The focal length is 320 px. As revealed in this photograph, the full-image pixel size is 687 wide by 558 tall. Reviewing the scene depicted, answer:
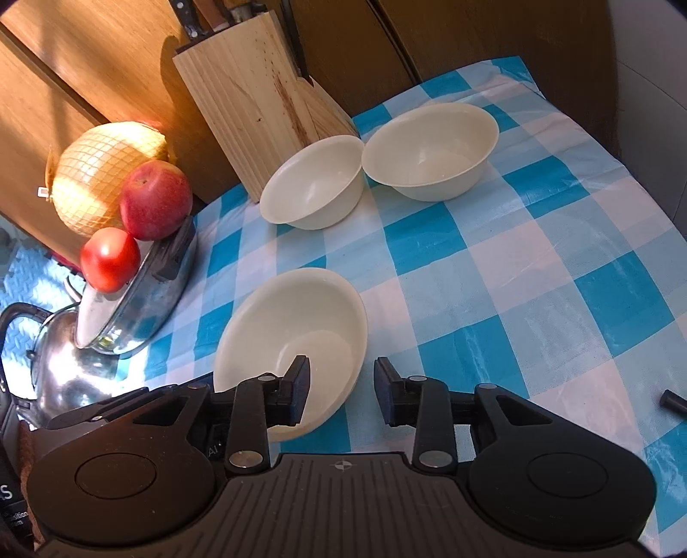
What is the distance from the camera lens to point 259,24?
21.8 centimetres

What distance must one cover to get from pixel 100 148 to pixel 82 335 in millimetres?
237

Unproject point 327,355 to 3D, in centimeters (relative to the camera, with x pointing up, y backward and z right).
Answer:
(-3.9, -19.1, -0.9)

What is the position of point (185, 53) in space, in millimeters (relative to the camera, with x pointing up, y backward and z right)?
(236, -225, -155)

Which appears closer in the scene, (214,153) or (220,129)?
(220,129)

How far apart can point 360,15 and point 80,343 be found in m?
0.54

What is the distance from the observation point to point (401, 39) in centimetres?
29.7

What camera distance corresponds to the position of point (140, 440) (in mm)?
55

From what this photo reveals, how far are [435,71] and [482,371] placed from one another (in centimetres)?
37.4

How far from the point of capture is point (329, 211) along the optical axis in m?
0.26

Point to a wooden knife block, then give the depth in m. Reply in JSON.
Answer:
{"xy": [253, 107], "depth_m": 0.292}

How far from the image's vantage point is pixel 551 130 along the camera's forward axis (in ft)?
0.73

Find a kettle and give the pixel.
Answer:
(60, 365)

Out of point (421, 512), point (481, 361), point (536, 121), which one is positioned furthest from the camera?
point (536, 121)

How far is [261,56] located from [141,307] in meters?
0.30

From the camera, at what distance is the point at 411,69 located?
0.34m

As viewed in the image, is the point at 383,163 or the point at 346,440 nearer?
the point at 346,440

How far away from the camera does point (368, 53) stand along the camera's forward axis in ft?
1.04

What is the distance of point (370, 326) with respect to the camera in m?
0.22
